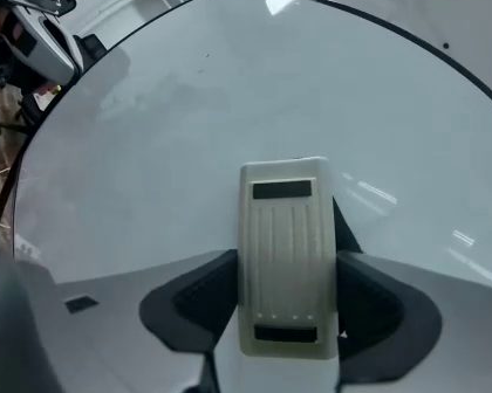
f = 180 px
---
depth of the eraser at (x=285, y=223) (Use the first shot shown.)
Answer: Relative to the camera, the eraser at (x=285, y=223) sits at a depth of 0.09 metres.
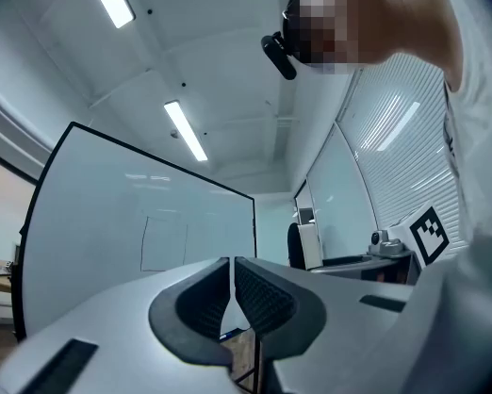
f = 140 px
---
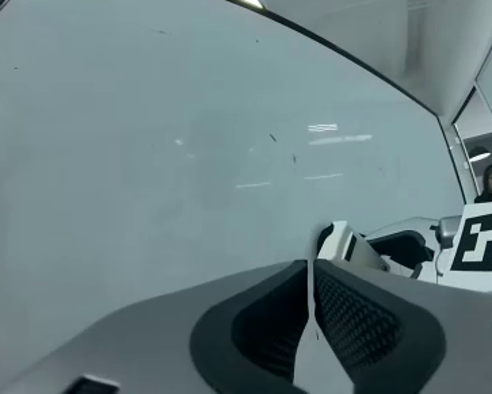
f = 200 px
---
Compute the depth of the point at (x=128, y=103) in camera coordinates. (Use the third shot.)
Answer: The camera sees the point at (x=128, y=103) at a depth of 0.19 metres.
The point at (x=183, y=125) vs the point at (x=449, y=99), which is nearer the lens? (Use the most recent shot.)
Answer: The point at (x=183, y=125) and the point at (x=449, y=99) differ in depth, and the closer of them is the point at (x=183, y=125).
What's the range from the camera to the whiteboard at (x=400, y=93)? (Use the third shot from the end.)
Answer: The range from the camera to the whiteboard at (x=400, y=93) is 0.12 metres.
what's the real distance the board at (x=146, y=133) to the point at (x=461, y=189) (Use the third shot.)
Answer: The direct distance between the board at (x=146, y=133) and the point at (x=461, y=189) works out to 0.93 metres.
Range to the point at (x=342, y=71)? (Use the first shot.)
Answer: The point at (x=342, y=71) sits 0.14 metres from the camera.
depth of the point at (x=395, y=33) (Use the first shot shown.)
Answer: The point at (x=395, y=33) is at a depth of 0.14 metres.
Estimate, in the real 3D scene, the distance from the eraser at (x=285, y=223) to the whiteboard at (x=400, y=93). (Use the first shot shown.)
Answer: The Euclidean distance from the eraser at (x=285, y=223) to the whiteboard at (x=400, y=93) measures 0.18 metres.
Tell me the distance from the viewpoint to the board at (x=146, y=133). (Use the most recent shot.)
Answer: As far as I can tell, the board at (x=146, y=133) is 0.19 metres from the camera.
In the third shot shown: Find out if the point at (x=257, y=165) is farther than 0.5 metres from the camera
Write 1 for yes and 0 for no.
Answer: 0
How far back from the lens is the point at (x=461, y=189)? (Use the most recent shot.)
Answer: In camera coordinates, the point at (x=461, y=189) has a depth of 0.49 metres.
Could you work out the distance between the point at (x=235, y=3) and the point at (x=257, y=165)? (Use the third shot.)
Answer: A straight line from the point at (x=235, y=3) to the point at (x=257, y=165) would be 0.29 metres long.
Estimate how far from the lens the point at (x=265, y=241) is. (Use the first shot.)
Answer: The camera sees the point at (x=265, y=241) at a depth of 0.09 metres.
